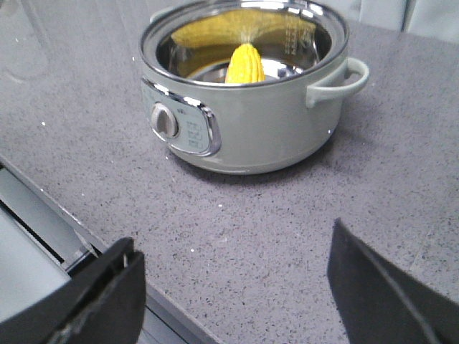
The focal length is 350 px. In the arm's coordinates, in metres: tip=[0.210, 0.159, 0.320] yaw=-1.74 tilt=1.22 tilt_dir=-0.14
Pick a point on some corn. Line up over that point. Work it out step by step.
Corn: pixel (246, 67)
Going straight down, the gripper lands: below the image
Error right in the image ~ 0.012 m
Error up in the image ~ 0.346 m
Image right, in the arm's axes = (cos(yaw), sin(yaw)) = (cos(-1.74), sin(-1.74)) = (-0.168, -0.986)
Image up, in the arm's axes = (-sin(yaw), cos(yaw)) = (0.986, -0.168)
Move = error right * image right + error up * image up = 0.012 * (-0.168, -0.986) + 0.346 * (0.986, -0.168) = (0.339, -0.070) m
Target = tip + move = (0.210, 0.159) + (0.339, -0.070) = (0.549, 0.089) m
Distance to move = sqrt(0.339**2 + (-0.070)**2) = 0.346 m
Lined up already (within 0.02 m)? 0.346 >= 0.02, so no
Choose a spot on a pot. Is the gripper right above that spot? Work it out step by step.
Pot: pixel (260, 127)
Going straight down, the gripper lands: below the image
Error right in the image ~ 0.021 m
Error up in the image ~ 0.227 m
Image right, in the arm's axes = (cos(yaw), sin(yaw)) = (cos(-1.74), sin(-1.74)) = (-0.168, -0.986)
Image up, in the arm's axes = (-sin(yaw), cos(yaw)) = (0.986, -0.168)
Move = error right * image right + error up * image up = 0.021 * (-0.168, -0.986) + 0.227 * (0.986, -0.168) = (0.220, -0.059) m
Target = tip + move = (0.210, 0.159) + (0.220, -0.059) = (0.430, 0.100) m
Distance to move = sqrt(0.220**2 + (-0.059)**2) = 0.228 m
Lined up (within 0.02 m)? 0.228 >= 0.02, so no
